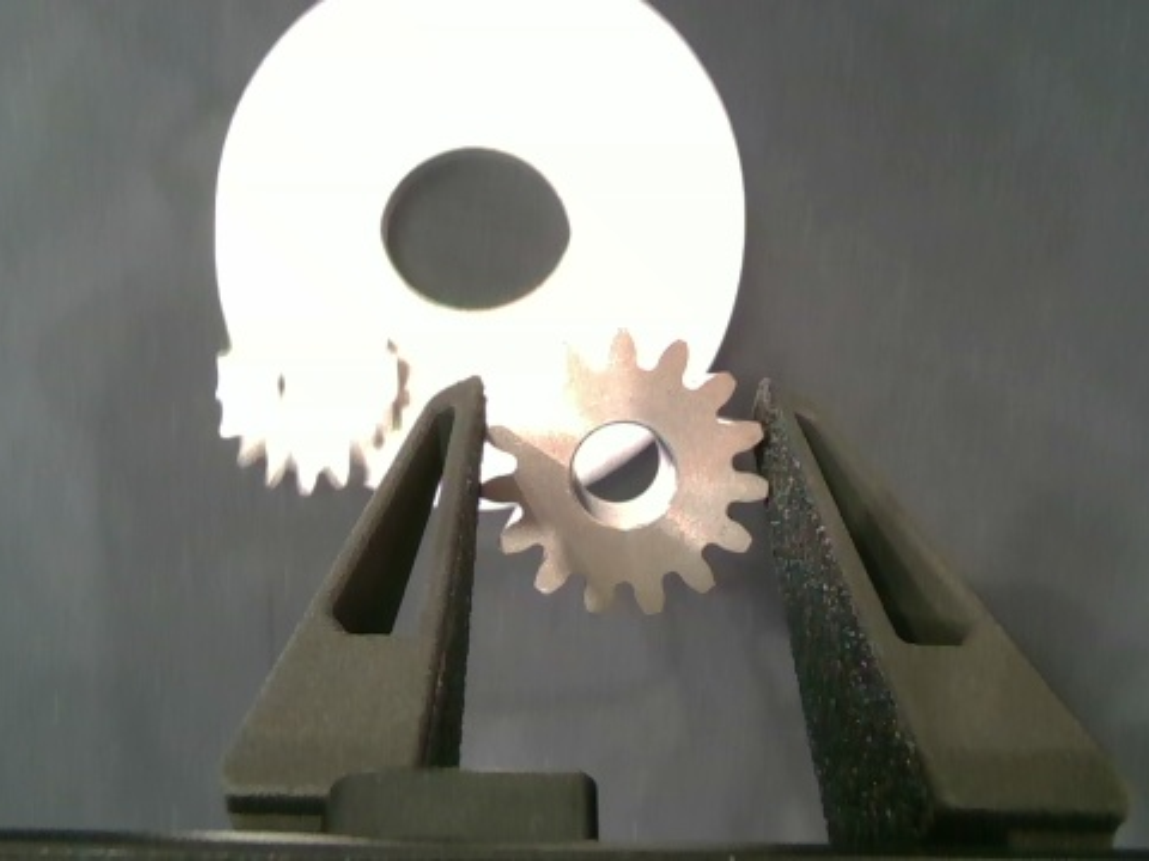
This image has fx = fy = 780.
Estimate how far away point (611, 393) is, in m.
0.110
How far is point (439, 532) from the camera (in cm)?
8.9
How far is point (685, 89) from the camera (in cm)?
19.5
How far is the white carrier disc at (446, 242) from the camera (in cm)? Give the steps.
True span ≈ 13.6 cm
Edges: (216, 242), (743, 242)
Span in pixels = 743 − 216 = 527 px
Distance = focal length × true span ÷ span in pixels = 780 × 13.6 ÷ 527 = 20.1 cm
